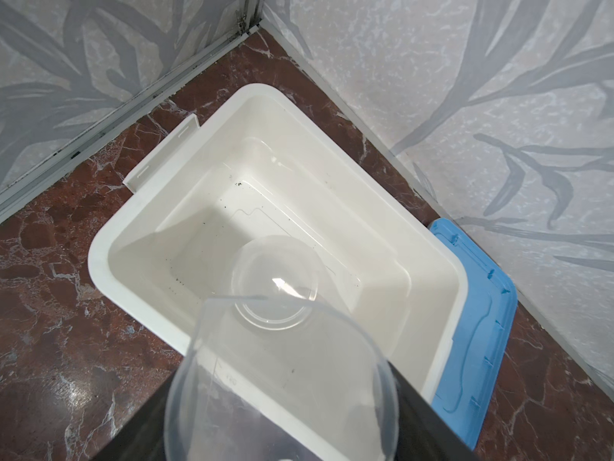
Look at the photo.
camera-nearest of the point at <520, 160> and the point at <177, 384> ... The point at <177, 384>
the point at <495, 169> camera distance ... 0.477 m
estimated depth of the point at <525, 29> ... 0.338 m
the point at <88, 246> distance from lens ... 0.319 m
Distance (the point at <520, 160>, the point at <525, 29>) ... 0.181 m
